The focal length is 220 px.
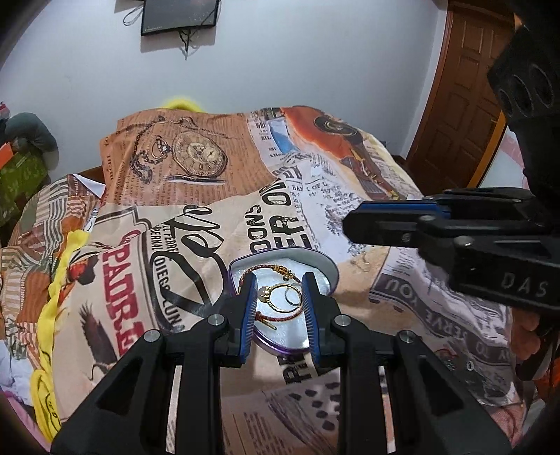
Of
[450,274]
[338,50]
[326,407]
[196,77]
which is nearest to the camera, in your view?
[450,274]

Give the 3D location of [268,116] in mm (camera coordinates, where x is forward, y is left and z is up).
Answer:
(656, 39, 368)

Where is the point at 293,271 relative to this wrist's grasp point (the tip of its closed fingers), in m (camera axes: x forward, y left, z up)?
(0.069, -0.013, -0.008)

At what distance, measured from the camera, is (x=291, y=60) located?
3.367ft

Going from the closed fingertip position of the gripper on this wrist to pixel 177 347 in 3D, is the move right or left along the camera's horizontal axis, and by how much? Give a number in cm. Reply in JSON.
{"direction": "left", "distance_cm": 3.8}

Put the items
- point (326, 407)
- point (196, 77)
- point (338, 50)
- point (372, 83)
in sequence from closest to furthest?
point (326, 407) < point (196, 77) < point (338, 50) < point (372, 83)

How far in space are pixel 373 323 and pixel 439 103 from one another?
2.147m

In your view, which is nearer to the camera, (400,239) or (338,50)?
(400,239)

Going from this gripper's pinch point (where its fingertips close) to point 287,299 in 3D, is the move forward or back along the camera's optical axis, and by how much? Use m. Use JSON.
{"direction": "forward", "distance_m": 0.050}

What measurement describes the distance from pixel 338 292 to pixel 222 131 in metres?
0.511

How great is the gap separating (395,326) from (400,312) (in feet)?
0.049

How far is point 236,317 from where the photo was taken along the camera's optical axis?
8.3cm

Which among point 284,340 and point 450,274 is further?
point 284,340

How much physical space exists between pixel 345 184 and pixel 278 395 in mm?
341

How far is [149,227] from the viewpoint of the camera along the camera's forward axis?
1.044 ft

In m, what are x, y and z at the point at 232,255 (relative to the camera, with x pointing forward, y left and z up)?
(0.221, 0.050, -0.031)

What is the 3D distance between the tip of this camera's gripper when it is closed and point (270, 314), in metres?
0.053

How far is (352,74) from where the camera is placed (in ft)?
3.919

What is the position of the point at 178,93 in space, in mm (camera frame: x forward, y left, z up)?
(947, 576, 745)

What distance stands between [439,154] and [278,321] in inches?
82.52

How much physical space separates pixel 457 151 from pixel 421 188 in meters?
0.570

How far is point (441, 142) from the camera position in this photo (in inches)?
56.53

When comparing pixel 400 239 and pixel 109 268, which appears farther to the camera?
pixel 109 268

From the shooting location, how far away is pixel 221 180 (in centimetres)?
43.1

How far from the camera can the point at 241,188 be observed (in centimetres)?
42.4

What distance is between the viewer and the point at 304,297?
10.5 centimetres

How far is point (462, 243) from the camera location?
52 millimetres
